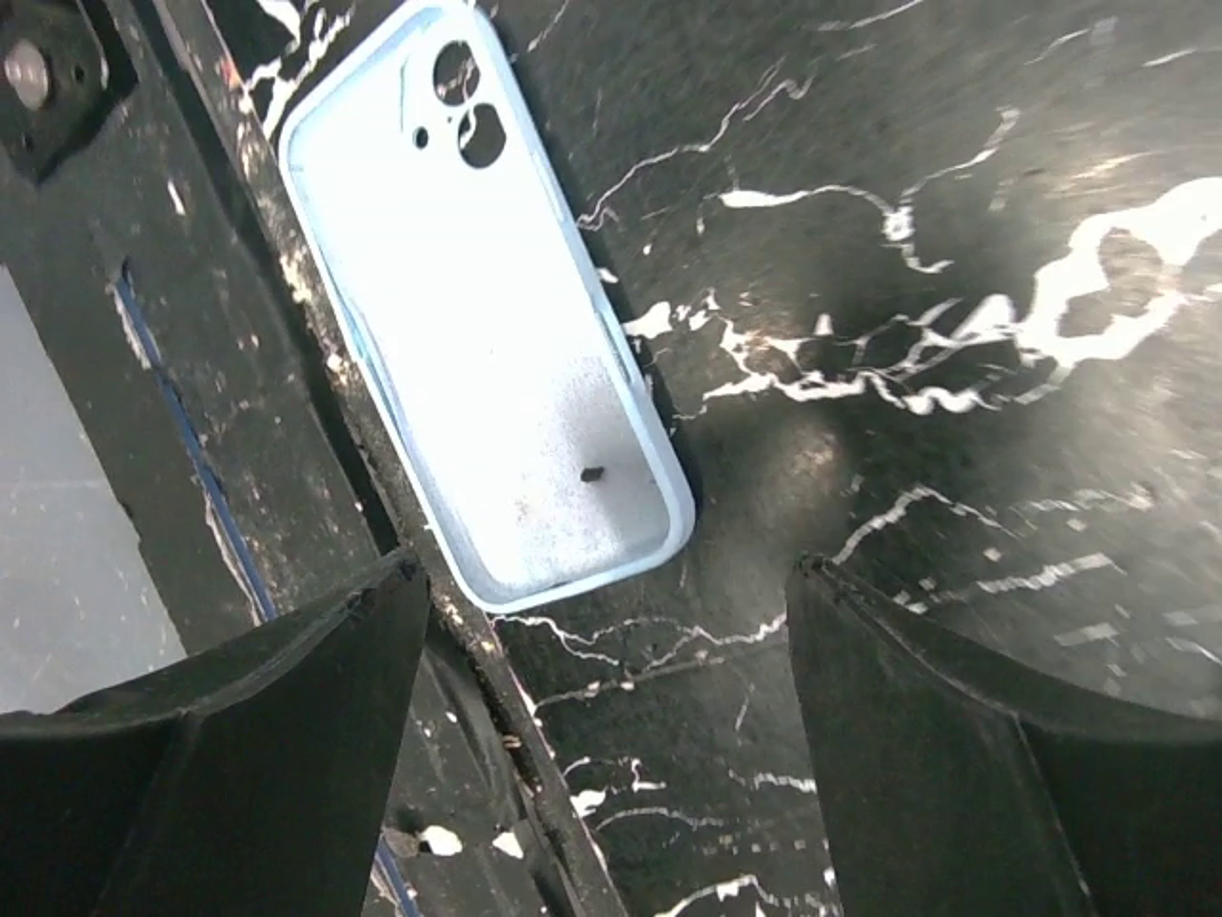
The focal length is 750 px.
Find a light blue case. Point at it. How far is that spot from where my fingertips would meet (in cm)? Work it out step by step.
Where the fingertips would meet: pixel (604, 565), depth ≈ 14.9 cm
Light blue case: pixel (489, 352), depth ≈ 20.3 cm
Ahead = object depth - fingertip depth = 20.3 - 14.9 = 5.4 cm
Right of the fingertips ≈ -3.2 cm
Down from the fingertips ≈ -5.0 cm
Distance = √(ahead² + right² + down²) = √(5.4² + (-3.2)² + (-5.0)²) = 8.0 cm
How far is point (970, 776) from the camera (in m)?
0.072
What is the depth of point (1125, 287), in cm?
14.1
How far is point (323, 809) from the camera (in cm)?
9.6
